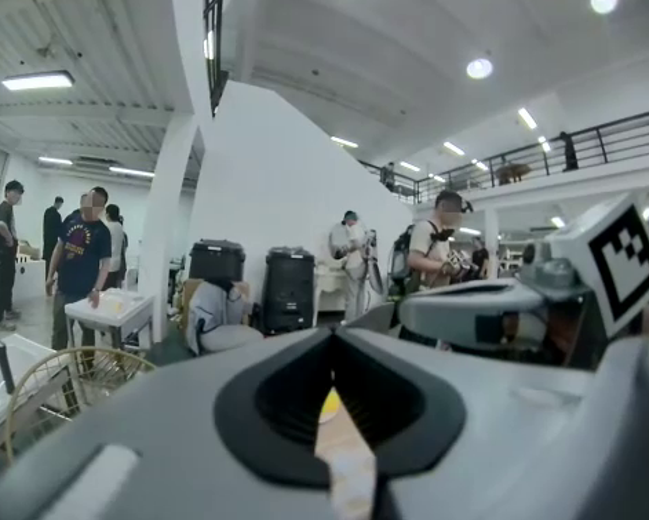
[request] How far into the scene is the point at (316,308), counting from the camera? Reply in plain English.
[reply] The estimated depth of the point at (316,308) from the camera is 282.2 centimetres.
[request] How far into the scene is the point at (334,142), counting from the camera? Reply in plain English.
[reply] The estimated depth of the point at (334,142) from the camera is 339.5 centimetres.
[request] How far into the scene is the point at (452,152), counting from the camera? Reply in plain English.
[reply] The estimated depth of the point at (452,152) from the camera is 716.5 centimetres.
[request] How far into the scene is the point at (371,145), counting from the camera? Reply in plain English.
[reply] The estimated depth of the point at (371,145) from the camera is 807.1 centimetres.
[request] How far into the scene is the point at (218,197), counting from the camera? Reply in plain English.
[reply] The estimated depth of the point at (218,197) from the camera is 264.5 centimetres.
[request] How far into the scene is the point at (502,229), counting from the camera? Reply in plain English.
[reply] The estimated depth of the point at (502,229) from the camera is 468.4 centimetres.
